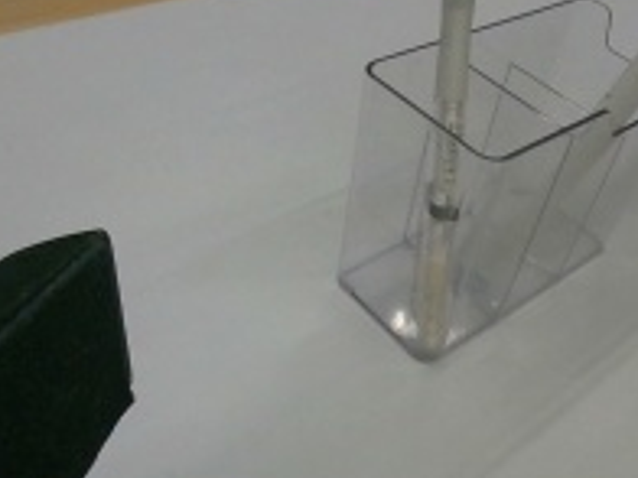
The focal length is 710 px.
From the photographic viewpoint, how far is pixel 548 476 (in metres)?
0.244

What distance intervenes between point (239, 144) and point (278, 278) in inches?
3.75

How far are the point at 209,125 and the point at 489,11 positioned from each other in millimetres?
248

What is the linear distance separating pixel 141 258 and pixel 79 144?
0.085 meters

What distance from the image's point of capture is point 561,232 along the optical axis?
27.8cm

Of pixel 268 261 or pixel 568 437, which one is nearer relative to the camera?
pixel 568 437

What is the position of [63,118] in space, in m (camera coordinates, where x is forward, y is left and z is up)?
(0.374, 0.127, 0.059)

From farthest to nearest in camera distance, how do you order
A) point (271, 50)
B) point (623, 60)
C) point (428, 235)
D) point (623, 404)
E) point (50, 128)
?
point (271, 50) → point (50, 128) → point (623, 60) → point (623, 404) → point (428, 235)

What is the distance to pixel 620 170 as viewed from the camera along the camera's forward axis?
0.909 ft

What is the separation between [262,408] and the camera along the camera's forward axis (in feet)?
0.848

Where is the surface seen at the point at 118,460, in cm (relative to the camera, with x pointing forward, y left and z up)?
(24.0, 6.7, -7.5)

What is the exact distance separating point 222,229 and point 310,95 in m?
0.121

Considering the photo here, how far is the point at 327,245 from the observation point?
1.061 ft

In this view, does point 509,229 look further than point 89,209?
No

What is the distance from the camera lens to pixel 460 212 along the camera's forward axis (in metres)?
0.227

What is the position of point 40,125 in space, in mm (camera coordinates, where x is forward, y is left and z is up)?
(370, 136, 55)

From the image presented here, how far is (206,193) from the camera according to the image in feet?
1.125

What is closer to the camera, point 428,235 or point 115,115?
point 428,235

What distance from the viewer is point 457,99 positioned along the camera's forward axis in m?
0.252

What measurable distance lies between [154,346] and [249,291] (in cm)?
4.5

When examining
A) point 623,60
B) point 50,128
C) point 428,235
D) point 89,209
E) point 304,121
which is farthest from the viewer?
point 304,121

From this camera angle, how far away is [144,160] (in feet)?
1.169
